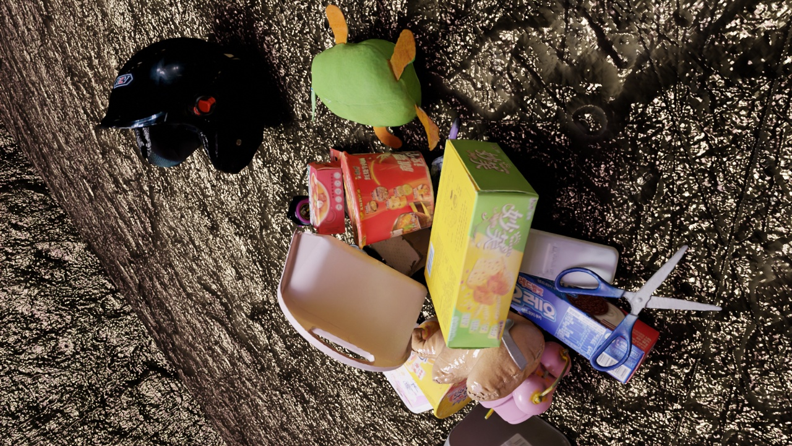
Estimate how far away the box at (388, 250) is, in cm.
89.2
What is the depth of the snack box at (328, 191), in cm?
91.7
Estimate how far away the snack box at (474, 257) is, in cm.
68.6
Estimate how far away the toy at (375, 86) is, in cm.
76.2
